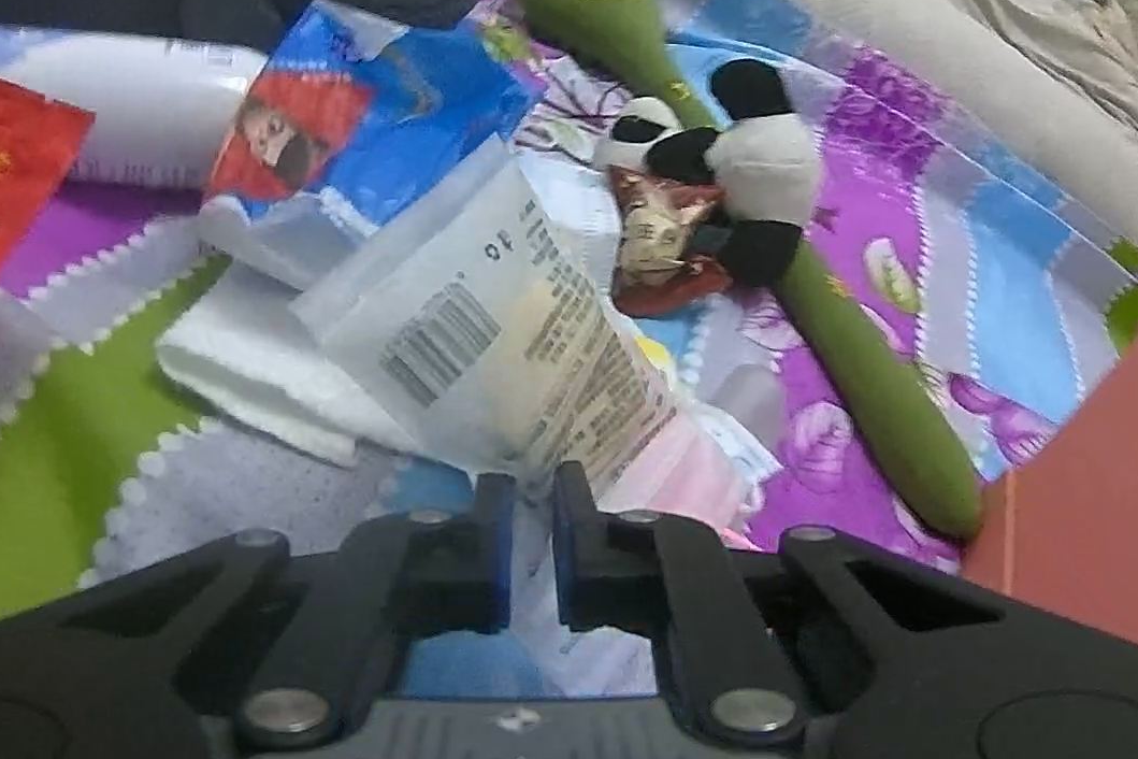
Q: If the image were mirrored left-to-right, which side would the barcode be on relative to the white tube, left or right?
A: Left.
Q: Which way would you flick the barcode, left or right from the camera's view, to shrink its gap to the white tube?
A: Left.
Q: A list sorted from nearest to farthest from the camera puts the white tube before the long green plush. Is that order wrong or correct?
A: Correct.
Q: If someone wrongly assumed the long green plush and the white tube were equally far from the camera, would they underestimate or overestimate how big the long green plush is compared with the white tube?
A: Underestimate.
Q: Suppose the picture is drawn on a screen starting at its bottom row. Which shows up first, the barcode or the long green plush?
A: The barcode.
